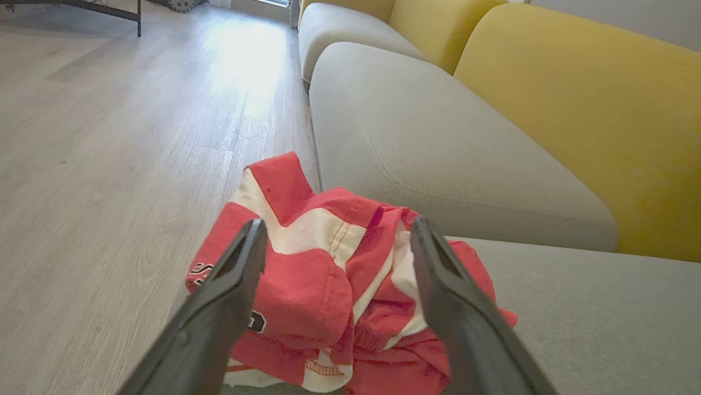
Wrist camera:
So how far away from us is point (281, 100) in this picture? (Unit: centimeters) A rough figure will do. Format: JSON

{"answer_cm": 170}

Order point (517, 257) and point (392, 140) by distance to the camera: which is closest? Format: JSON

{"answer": "point (517, 257)"}

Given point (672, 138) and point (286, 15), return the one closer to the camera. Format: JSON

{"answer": "point (672, 138)"}

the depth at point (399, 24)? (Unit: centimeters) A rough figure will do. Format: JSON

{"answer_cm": 240}

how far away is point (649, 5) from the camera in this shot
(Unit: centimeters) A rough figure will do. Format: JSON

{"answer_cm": 115}

